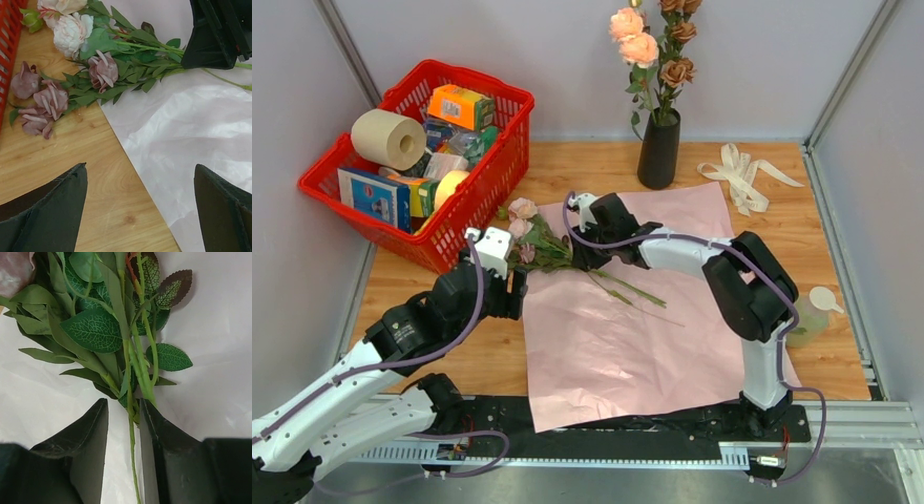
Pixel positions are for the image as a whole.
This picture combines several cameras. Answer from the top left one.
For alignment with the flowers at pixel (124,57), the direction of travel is left.
